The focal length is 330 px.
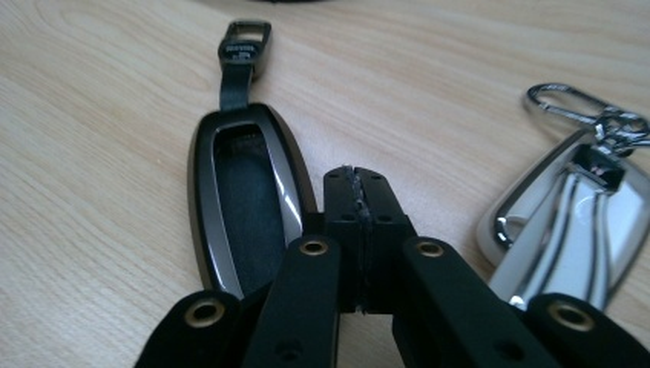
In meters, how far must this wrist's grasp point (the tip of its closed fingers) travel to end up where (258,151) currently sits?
0.039

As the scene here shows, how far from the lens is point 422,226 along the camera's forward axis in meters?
0.121

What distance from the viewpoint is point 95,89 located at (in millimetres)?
151

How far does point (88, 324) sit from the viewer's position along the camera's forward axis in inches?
4.07

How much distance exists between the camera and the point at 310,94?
0.494 ft

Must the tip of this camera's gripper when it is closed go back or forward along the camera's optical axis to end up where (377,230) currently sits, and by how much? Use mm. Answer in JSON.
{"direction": "back", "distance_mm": 34}

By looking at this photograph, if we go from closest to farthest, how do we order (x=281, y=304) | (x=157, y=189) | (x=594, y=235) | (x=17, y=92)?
(x=281, y=304), (x=594, y=235), (x=157, y=189), (x=17, y=92)

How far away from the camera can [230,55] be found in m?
0.143

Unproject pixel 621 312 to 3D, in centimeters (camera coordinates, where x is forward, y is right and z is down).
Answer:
(10.6, 9.6, 4.1)

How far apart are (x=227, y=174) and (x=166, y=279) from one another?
0.133ft

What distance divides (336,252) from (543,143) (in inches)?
4.57

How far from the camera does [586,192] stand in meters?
0.106

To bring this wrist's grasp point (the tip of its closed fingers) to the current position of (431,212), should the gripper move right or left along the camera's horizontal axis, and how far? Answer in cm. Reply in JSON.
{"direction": "right", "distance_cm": 3.1}

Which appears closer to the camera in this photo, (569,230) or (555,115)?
(569,230)

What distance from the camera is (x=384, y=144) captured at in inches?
5.43

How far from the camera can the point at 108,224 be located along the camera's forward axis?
11.9 cm

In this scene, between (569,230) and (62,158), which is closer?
(569,230)

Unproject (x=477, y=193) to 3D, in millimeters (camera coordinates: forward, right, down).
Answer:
(127, 59, 3)

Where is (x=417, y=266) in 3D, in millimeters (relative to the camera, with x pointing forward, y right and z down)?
(67, 19, 16)

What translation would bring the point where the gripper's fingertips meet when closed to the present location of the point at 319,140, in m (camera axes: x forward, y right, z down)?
(0.026, -0.011, -0.027)

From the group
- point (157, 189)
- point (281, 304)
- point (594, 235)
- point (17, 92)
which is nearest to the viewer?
point (281, 304)

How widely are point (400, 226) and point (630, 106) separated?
5.76 inches

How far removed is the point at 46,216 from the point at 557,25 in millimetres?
251

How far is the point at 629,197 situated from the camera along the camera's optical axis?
0.106m

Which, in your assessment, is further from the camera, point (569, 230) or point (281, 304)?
point (569, 230)

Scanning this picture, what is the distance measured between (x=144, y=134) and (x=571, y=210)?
0.526 ft

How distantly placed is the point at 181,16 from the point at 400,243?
0.171 meters
